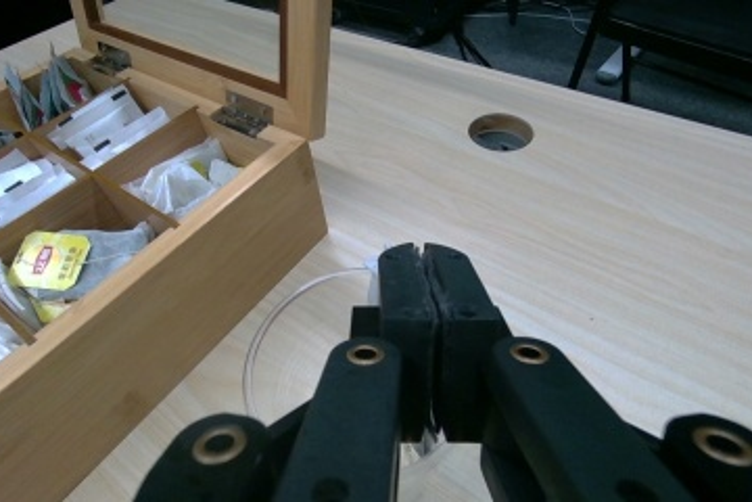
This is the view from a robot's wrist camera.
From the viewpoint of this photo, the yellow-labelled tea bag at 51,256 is 21.5 cm away.
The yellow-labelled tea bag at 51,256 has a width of 3.1 cm.
